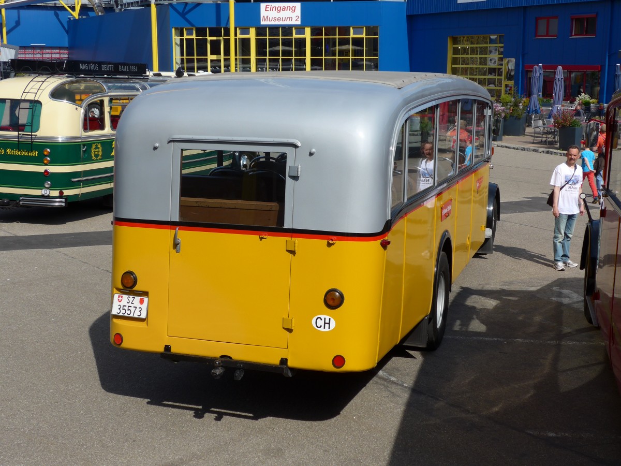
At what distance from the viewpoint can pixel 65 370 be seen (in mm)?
6766

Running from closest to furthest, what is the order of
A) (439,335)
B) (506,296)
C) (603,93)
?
(439,335) → (506,296) → (603,93)

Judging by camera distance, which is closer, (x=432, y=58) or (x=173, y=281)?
(x=173, y=281)

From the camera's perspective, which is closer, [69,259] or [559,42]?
[69,259]

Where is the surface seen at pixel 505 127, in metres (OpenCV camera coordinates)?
(7.74, -4.19, 29.59)

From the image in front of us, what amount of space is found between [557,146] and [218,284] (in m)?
22.8

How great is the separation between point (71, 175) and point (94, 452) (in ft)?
30.1

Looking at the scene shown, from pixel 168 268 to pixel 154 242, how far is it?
0.74 feet

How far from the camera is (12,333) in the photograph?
7707 millimetres

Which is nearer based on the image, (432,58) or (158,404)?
(158,404)

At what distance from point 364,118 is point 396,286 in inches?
53.3

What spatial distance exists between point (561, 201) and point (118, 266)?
22.7 ft

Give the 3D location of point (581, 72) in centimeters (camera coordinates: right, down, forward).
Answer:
(1139, -673, 3130)

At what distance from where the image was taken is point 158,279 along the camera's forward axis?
18.6 ft

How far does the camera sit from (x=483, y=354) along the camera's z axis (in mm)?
7273

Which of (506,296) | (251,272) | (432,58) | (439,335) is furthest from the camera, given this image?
(432,58)

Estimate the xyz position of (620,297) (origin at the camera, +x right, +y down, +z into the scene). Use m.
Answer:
(2.25, 0.47, 5.40)

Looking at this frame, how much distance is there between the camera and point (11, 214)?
1477 centimetres

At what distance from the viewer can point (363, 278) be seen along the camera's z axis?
17.2 feet

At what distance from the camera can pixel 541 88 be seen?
99.0ft

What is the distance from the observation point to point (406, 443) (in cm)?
539

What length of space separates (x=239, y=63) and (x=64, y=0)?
17.6 metres

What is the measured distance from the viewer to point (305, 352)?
213 inches
